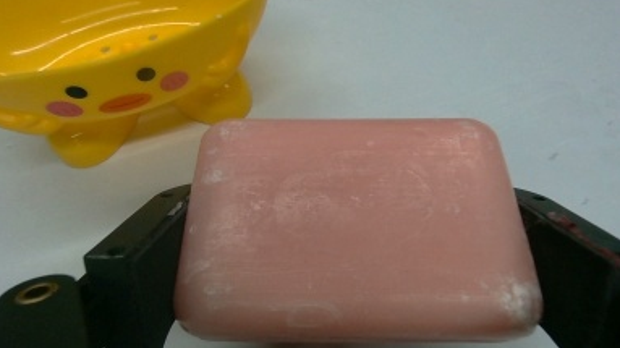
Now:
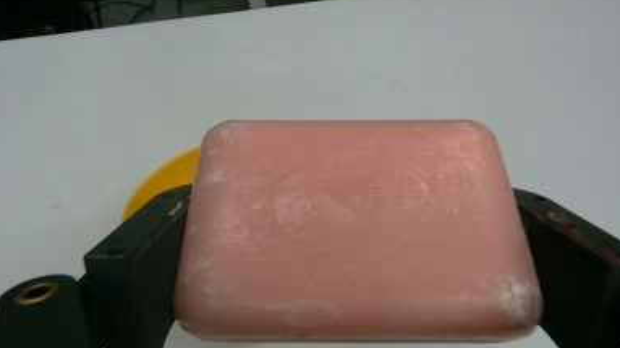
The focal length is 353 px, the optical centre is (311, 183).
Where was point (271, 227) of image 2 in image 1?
moved
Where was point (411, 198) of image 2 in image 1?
moved
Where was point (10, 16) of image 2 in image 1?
out of view
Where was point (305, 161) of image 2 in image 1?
moved
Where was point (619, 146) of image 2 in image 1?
out of view
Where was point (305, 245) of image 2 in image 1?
moved
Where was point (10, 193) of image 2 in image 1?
out of view
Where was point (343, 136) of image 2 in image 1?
moved
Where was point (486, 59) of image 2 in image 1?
out of view
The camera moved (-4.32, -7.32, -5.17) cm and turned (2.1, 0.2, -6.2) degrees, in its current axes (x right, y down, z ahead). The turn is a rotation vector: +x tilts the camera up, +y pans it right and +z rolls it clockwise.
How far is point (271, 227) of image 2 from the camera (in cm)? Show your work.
In image 1: it moved, so can't triangulate
Depth by eye ≈ 7.2 cm
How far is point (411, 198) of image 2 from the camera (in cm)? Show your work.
In image 1: it moved, so can't triangulate
Depth by eye ≈ 7.4 cm
